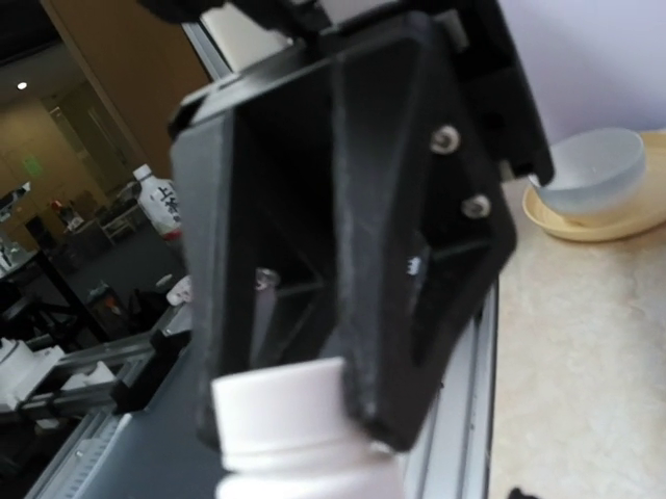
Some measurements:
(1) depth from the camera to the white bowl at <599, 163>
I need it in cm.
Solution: 50.7 cm
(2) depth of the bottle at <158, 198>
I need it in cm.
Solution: 88.1 cm
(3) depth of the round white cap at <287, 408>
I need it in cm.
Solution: 7.9 cm
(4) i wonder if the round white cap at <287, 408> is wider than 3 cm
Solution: nope
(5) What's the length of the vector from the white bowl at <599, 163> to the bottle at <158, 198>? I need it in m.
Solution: 0.681 m
